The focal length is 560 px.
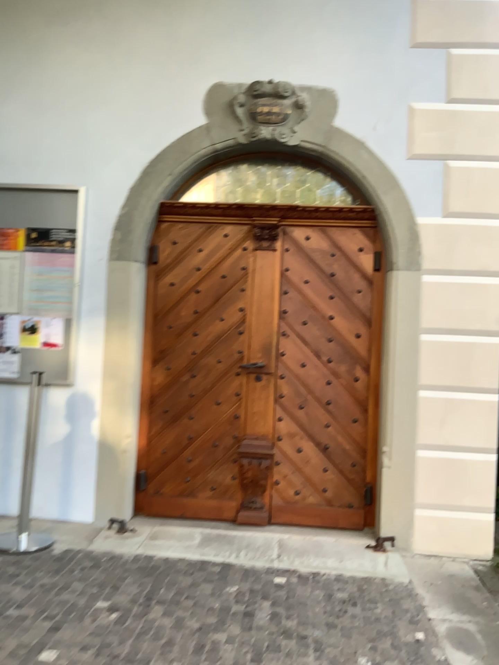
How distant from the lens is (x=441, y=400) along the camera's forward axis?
140 inches

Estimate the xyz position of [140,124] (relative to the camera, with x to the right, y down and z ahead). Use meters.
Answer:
(-0.73, -1.36, 3.79)

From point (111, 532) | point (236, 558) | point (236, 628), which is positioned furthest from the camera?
point (111, 532)

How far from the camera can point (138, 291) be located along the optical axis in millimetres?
3775

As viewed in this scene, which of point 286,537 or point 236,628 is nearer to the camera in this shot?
point 236,628

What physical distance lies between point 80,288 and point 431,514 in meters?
2.71

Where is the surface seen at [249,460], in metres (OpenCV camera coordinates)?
(0.01, 0.90, 3.75)

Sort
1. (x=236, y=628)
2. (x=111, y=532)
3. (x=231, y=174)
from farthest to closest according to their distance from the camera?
(x=231, y=174), (x=111, y=532), (x=236, y=628)

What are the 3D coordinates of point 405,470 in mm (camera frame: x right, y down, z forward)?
(996, 920, 3537)

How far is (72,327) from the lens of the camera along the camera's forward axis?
3.72 meters

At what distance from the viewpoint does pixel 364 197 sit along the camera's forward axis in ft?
12.2

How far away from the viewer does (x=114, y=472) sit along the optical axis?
3756mm

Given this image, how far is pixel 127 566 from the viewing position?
10.6 feet

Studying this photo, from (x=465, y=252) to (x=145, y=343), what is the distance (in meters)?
2.21

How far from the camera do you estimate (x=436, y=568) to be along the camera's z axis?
3469mm

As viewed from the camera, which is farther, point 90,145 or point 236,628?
point 90,145

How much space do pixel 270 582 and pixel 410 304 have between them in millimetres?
1890

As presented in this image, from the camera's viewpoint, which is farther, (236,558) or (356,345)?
(356,345)

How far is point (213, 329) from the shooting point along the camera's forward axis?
3846 millimetres

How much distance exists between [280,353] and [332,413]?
21.1 inches

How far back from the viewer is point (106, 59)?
3.84 metres

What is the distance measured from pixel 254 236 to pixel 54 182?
4.61 feet

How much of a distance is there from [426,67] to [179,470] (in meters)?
3.18
